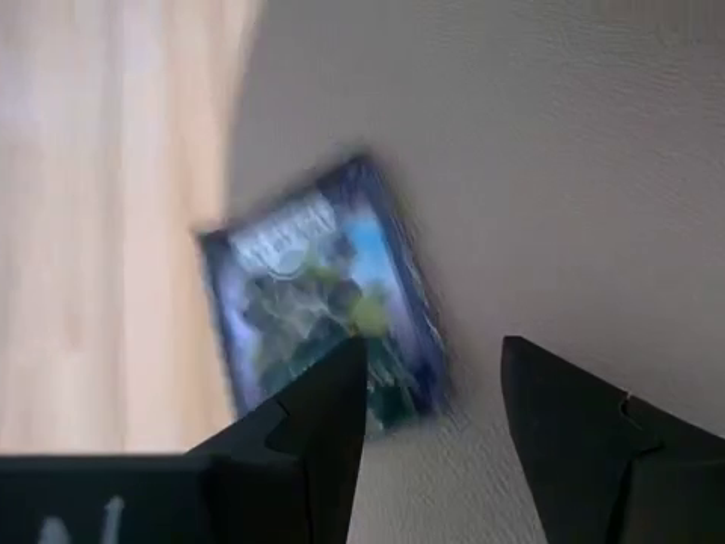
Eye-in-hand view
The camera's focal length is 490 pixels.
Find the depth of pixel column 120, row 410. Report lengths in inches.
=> 6.6 in
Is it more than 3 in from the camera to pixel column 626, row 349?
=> Yes
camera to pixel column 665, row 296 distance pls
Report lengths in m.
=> 0.101 m
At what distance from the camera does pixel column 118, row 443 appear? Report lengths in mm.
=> 165 mm
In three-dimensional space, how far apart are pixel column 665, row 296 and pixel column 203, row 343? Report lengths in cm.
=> 13.0 cm
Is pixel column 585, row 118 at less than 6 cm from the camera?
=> No
